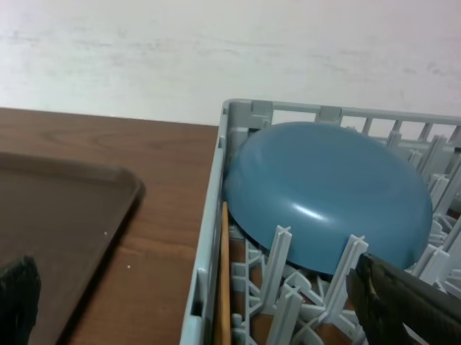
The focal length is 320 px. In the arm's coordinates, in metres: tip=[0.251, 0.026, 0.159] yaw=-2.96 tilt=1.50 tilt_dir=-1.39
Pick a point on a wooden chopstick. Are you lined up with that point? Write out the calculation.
Wooden chopstick: pixel (223, 276)
Spot straight below the gripper: below the picture
Offset right in the picture ≈ 0.026 m
Offset up in the picture ≈ 0.111 m
Picture right, in the arm's axes = (cos(yaw), sin(yaw)) = (cos(-2.96), sin(-2.96)) = (-0.984, -0.181)
Picture up, in the arm's axes = (-sin(yaw), cos(yaw)) = (0.181, -0.984)
Move = offset right * picture right + offset up * picture up = 0.026 * (-0.984, -0.181) + 0.111 * (0.181, -0.984) = (-0.005, -0.114) m
Goal = tip + move = (0.251, 0.026) + (-0.005, -0.114) = (0.246, -0.088) m
Distance to move = sqrt((-0.005)^2 + (-0.114)^2) = 0.114 m
Lined up (within 0.02 m)? 0.114 >= 0.02, so no
